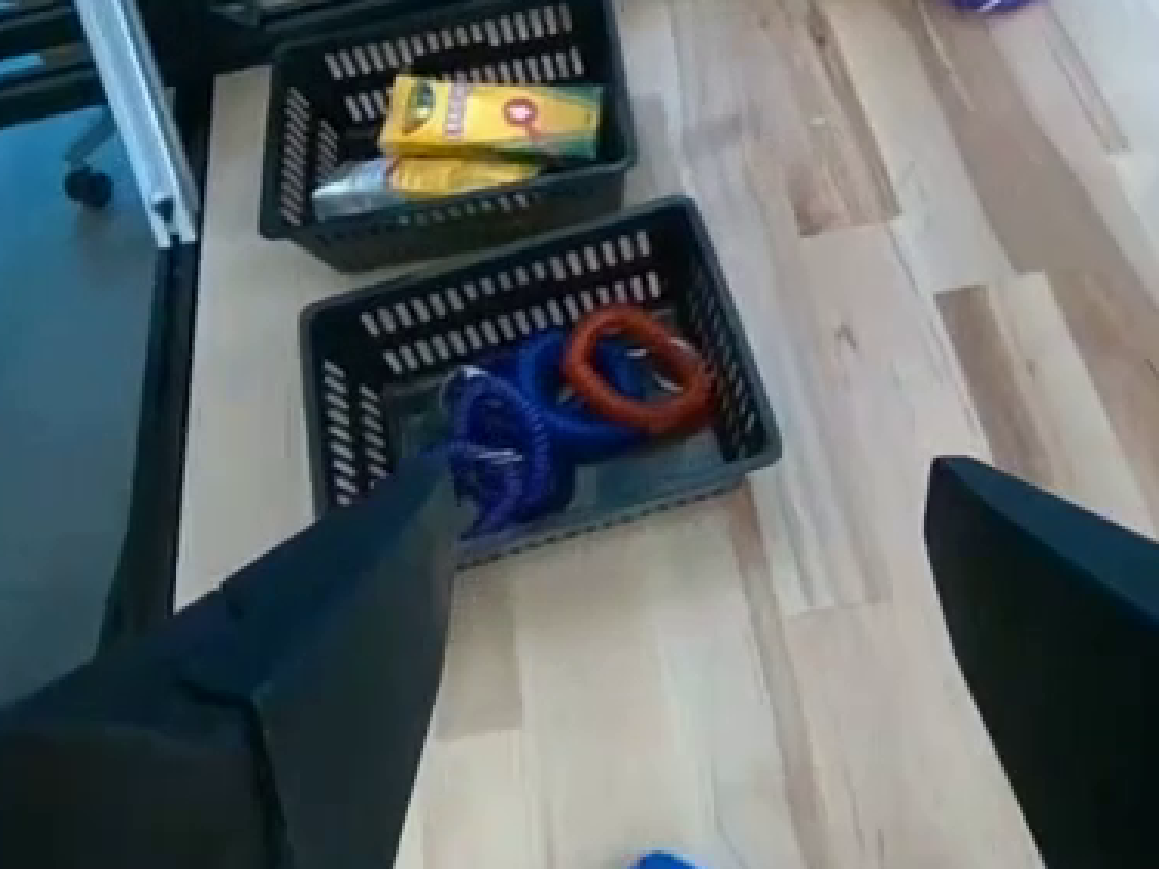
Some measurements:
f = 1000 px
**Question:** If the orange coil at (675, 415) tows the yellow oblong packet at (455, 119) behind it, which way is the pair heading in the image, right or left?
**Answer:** right

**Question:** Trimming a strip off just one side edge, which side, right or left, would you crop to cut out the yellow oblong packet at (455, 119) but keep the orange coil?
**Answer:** left

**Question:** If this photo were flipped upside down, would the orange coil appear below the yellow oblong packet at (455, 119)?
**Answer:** no

